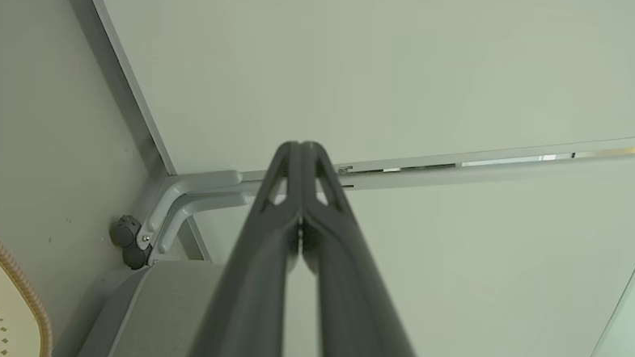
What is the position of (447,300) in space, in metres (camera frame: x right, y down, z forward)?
(0.374, 0.350, 1.214)

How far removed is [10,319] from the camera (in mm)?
431

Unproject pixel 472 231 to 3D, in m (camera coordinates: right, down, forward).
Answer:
(0.384, 0.128, 1.028)

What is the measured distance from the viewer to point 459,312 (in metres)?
1.254

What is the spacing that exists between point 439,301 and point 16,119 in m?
1.138

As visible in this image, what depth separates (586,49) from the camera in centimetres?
71.3

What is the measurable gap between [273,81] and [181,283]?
41.2cm

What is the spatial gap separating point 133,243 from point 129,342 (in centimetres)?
23.9

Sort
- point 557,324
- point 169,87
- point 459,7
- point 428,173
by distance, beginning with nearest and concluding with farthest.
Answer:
point 459,7, point 169,87, point 428,173, point 557,324

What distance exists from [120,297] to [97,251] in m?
0.114

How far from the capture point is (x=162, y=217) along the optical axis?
869 millimetres

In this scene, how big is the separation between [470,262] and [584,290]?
35.5 cm

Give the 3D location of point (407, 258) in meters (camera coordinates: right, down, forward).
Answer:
(0.237, 0.208, 1.098)

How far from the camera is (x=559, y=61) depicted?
0.731 metres

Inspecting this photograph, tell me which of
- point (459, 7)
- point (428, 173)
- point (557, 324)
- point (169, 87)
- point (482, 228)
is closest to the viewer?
point (459, 7)

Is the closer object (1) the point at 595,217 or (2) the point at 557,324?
(1) the point at 595,217

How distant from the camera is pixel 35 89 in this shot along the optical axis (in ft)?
1.964

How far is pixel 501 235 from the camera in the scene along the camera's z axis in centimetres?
103.3

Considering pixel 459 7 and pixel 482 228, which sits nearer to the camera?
pixel 459 7

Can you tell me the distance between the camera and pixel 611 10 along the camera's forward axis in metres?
0.664

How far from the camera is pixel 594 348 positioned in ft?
4.486

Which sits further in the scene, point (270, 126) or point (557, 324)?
point (557, 324)

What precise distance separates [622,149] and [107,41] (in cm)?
113.1
